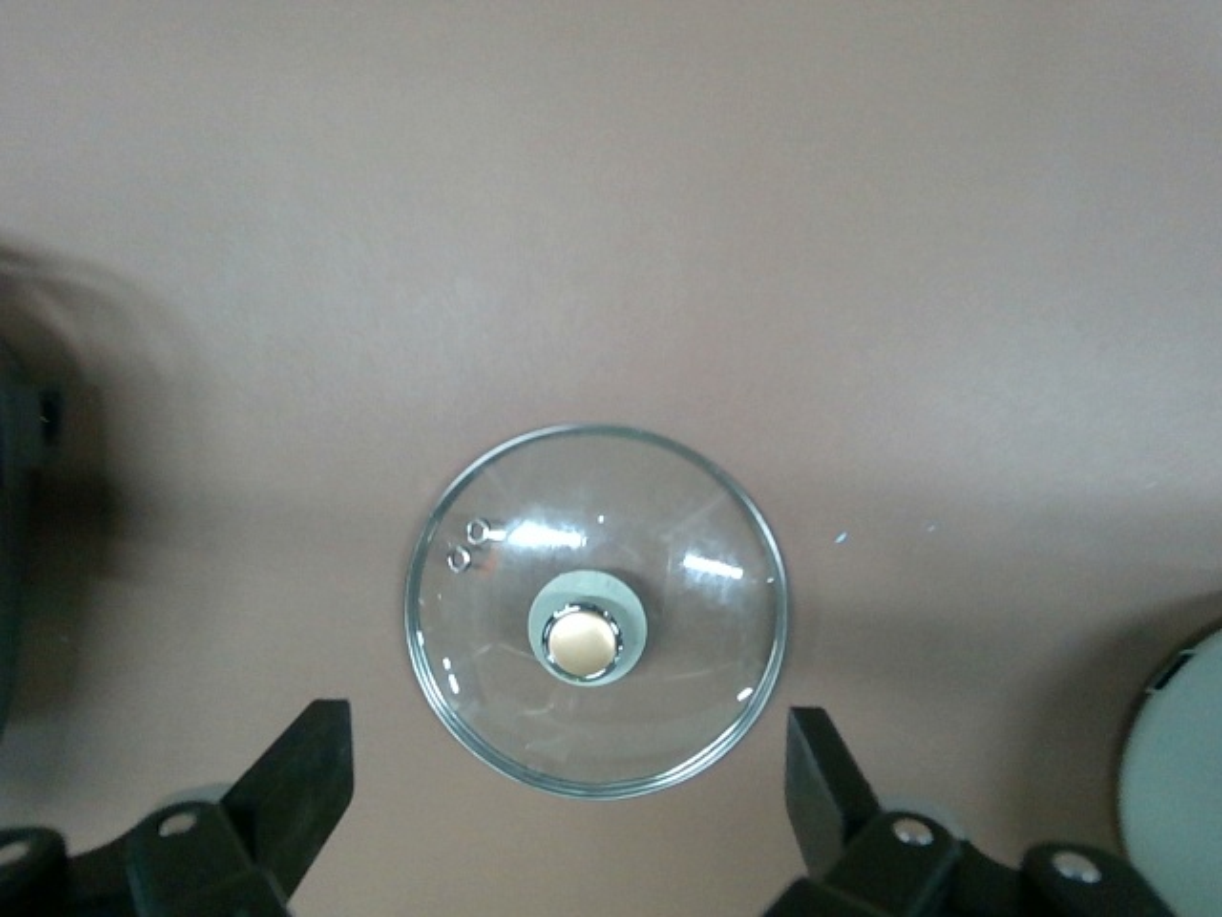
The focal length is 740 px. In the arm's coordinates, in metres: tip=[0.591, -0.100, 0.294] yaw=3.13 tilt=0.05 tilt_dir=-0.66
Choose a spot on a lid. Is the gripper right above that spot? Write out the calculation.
Lid: at (596, 583)
Where the gripper would land: (622, 538)
Gap right in the picture: about -0.015 m
Gap up in the picture: about -0.021 m
Picture right, in the arm's axes = (cos(yaw), sin(yaw)) = (cos(3.13), sin(3.13)) = (-1.000, 0.012)
Picture up, in the arm's axes = (-sin(yaw), cos(yaw)) = (-0.012, -1.000)
Move = gap right * picture right + gap up * picture up = -0.015 * (-1.000, 0.012) + (-0.021) * (-0.012, -1.000) = (0.015, 0.021) m
Goal = tip + move = (0.591, -0.100) + (0.015, 0.021) = (0.606, -0.079) m
Length of the move = sqrt(0.015^2 + 0.021^2) = 0.026 m
Lined up (within 0.02 m)? 0.026 >= 0.02, so no
